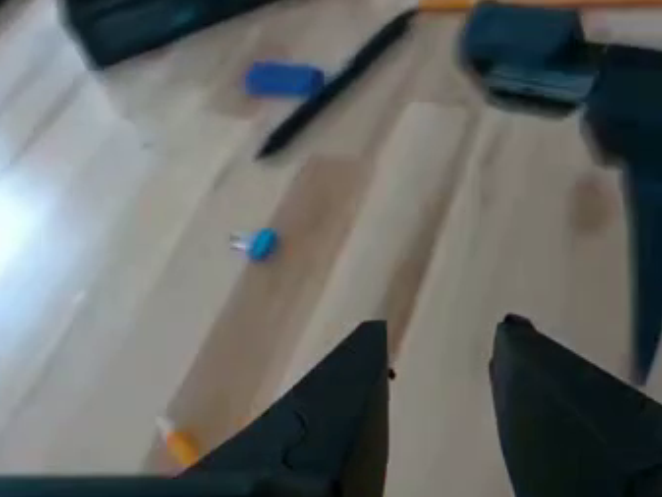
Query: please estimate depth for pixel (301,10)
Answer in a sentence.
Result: The estimated depth of pixel (301,10) from the camera is 427 millimetres.
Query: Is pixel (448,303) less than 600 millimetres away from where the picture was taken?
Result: yep
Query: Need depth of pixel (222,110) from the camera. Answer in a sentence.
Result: The distance from the camera to pixel (222,110) is 382 millimetres.
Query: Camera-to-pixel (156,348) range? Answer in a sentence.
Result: The camera is separated from pixel (156,348) by 294 millimetres.
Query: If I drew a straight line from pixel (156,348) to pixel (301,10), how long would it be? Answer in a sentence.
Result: Pixel (156,348) and pixel (301,10) sit about 250 millimetres from each other.
